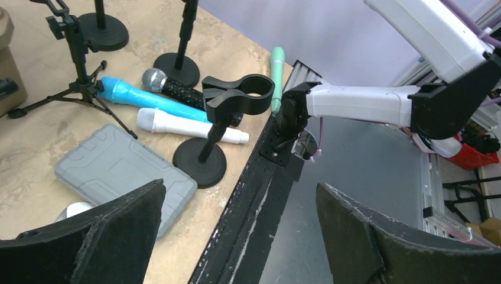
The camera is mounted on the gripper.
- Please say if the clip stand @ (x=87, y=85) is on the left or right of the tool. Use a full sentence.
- Measured against the claw, the clip stand @ (x=87, y=85) lies left.
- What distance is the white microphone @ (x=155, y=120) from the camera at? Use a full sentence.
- The image puts the white microphone @ (x=155, y=120) at a depth of 48.6 centimeters.
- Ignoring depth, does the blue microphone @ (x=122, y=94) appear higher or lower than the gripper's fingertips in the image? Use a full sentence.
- In the image, the blue microphone @ (x=122, y=94) appears higher than the gripper's fingertips.
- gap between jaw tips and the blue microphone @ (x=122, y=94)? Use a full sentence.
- Right now, the blue microphone @ (x=122, y=94) is 43.5 centimeters from the gripper tips.
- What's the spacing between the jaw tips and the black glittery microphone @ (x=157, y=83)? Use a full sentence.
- From the end effector fingertips to the black glittery microphone @ (x=157, y=83) it is 44.8 centimeters.
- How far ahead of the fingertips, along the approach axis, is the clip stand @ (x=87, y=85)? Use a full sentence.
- In the pointing direction, the distance still to close between the jaws and the clip stand @ (x=87, y=85) is 28.2 centimeters.
